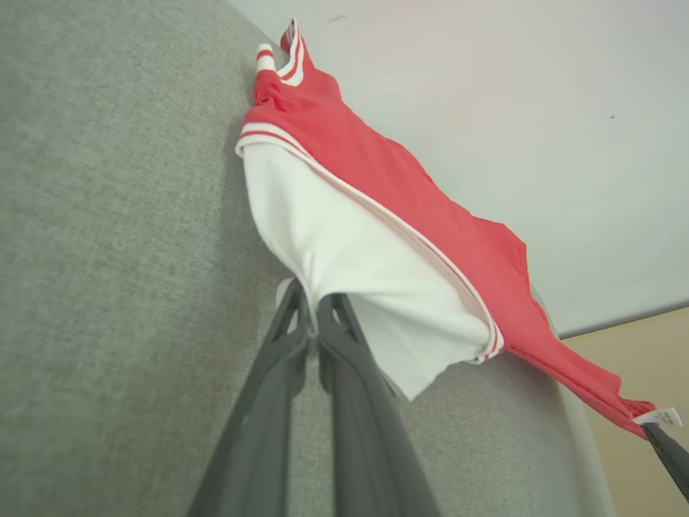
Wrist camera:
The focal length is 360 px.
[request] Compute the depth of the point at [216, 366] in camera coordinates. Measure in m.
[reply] 0.105 metres.
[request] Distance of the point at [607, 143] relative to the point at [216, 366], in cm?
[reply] 66.3 centimetres.
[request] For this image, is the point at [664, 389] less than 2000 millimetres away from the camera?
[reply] Yes.
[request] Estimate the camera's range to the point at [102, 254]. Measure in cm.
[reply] 9.1 centimetres.
